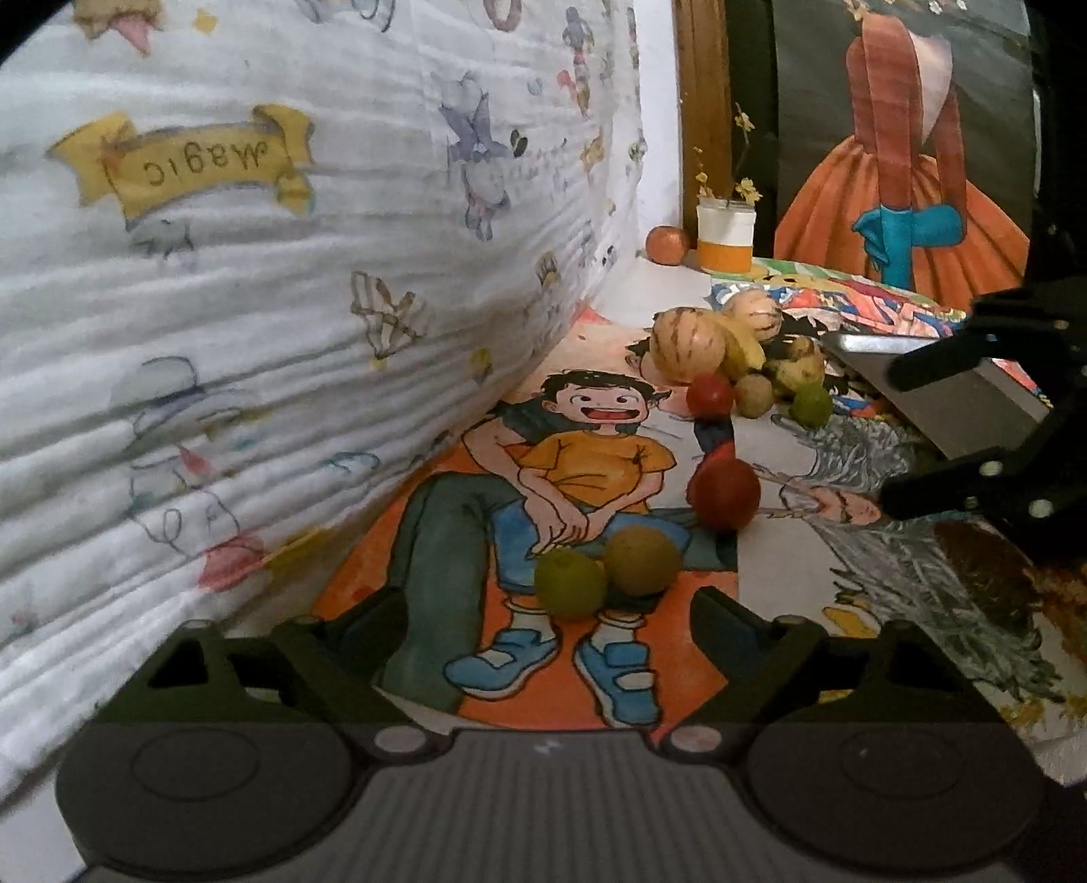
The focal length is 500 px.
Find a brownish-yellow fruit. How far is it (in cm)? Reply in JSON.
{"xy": [753, 394], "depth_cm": 28.2}
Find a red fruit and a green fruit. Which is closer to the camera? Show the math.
Red fruit: pixel (722, 492), depth ≈ 19.8 cm
Green fruit: pixel (571, 583), depth ≈ 16.7 cm
Depths: 16.7 < 19.8
Closer to the camera: green fruit
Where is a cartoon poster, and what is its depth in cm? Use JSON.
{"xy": [896, 194], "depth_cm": 68.0}
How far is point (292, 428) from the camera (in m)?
0.128
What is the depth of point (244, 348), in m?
0.105
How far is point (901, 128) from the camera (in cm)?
59.9
